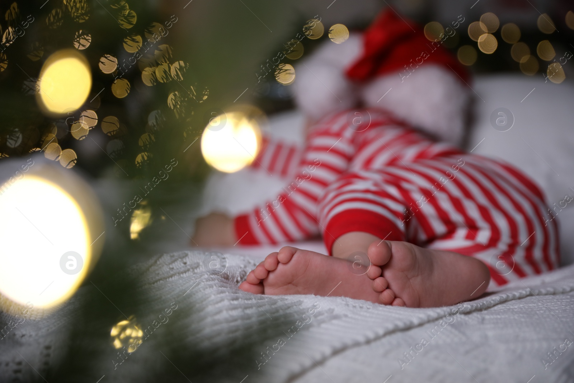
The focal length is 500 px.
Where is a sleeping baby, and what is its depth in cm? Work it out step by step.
Pixel: (389, 183)
Edges: (266, 140), (550, 269)
Apparent size = √((550 - 266)² + (269 - 140)²) = 312 px
Real size ≈ 29.6 cm
Distance from the camera = focal length × real size / apparent size = 500 × 29.6 / 312 = 47.4 cm
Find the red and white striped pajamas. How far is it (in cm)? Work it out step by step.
Pixel: (402, 196)
Edges: (253, 166), (554, 224)
Apparent size = √((554 - 253)² + (224 - 166)²) = 307 px
Real size ≈ 28.5 cm
Distance from the camera = focal length × real size / apparent size = 500 × 28.5 / 307 = 46.4 cm
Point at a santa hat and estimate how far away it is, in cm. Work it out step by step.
Pixel: (389, 77)
Edges: (295, 65), (469, 93)
Apparent size = √((469 - 295)² + (93 - 65)²) = 176 px
Real size ≈ 23.5 cm
Distance from the camera = focal length × real size / apparent size = 500 × 23.5 / 176 = 66.8 cm
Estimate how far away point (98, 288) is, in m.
0.251
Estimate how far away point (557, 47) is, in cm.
86.2
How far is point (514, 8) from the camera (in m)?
0.891
